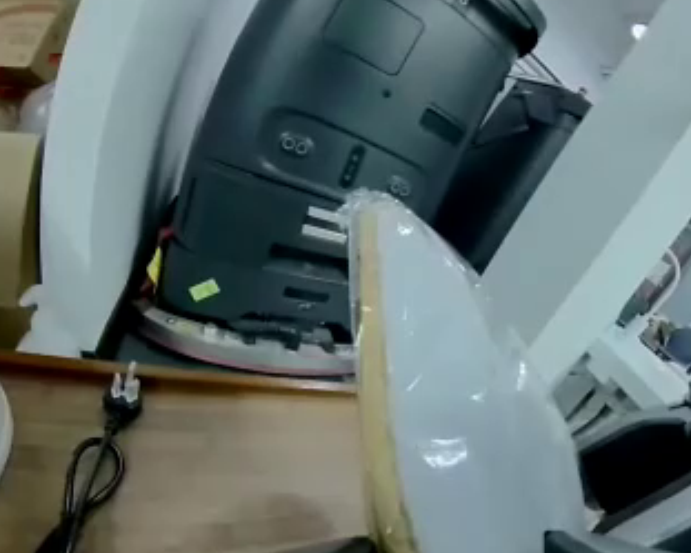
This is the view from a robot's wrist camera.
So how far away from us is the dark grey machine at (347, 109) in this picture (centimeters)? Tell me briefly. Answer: The range from the camera to the dark grey machine at (347, 109) is 66.2 centimeters.
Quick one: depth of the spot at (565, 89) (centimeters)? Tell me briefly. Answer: The distance from the camera to the spot at (565, 89) is 84.5 centimeters.
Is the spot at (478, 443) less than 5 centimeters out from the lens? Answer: No.
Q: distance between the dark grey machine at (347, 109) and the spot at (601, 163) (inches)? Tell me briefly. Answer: The distance from the dark grey machine at (347, 109) to the spot at (601, 163) is 19.4 inches.
